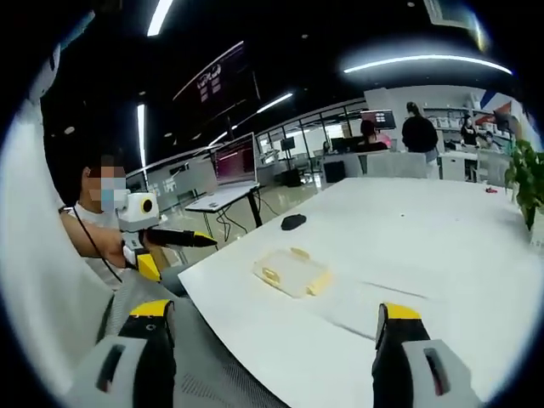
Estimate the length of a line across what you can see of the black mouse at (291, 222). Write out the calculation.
Real size ≈ 10.0 cm
Opposite edges: (281, 226), (306, 217)
Apparent size = √((306 - 281)² + (226 - 217)²) = 27 px
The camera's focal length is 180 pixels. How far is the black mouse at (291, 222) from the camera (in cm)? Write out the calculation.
Distance from the camera = focal length × real size / apparent size = 180 × 10.0 / 27 = 66.7 cm
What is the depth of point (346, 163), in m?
4.037
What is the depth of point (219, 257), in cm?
56.0
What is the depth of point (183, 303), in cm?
33.8
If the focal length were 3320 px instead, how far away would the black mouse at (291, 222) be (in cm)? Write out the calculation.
Distance from the camera = focal length × real size / apparent size = 3320 × 10.0 / 27 = 1229.6 cm
